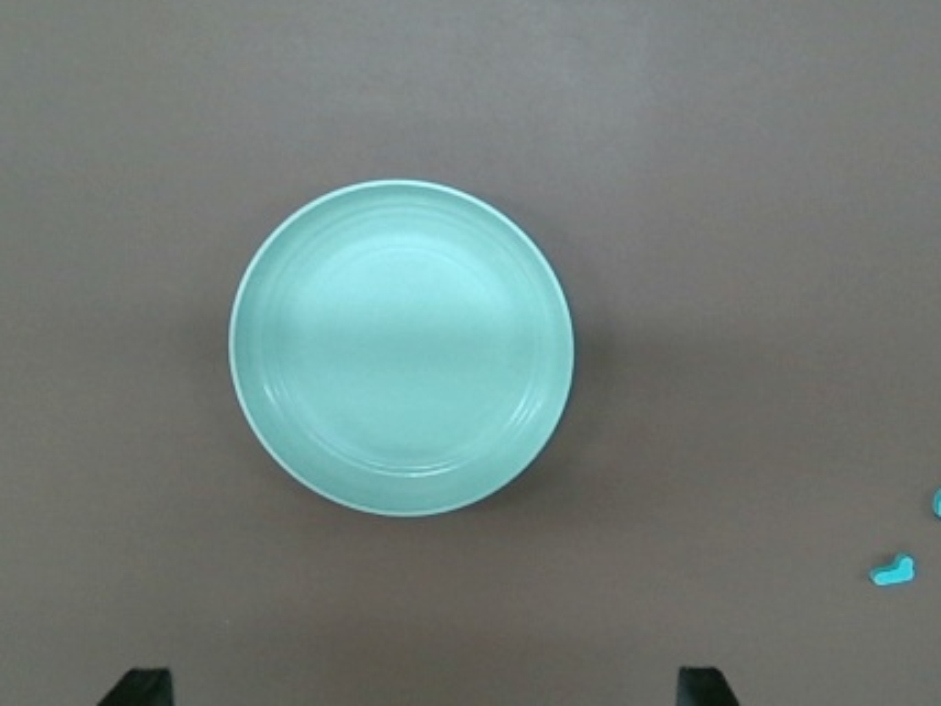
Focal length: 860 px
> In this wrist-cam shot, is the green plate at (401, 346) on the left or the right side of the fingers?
It's left for the green plate at (401, 346).
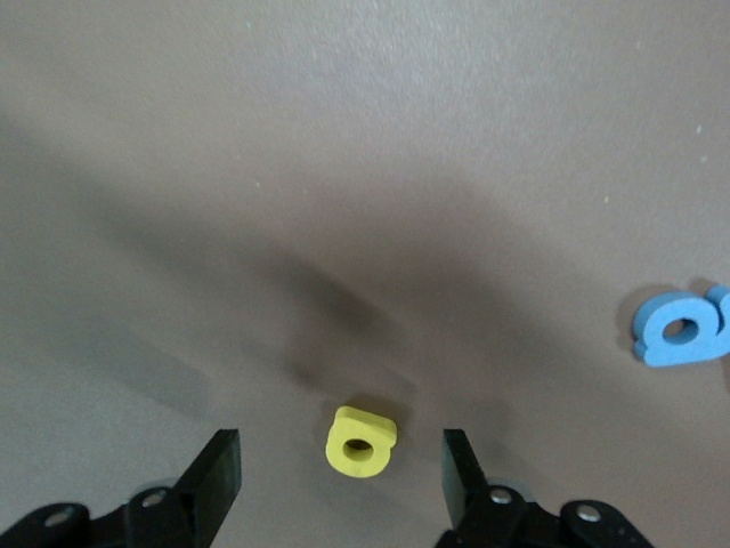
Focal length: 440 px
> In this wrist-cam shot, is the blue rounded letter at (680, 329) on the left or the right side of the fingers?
It's right for the blue rounded letter at (680, 329).
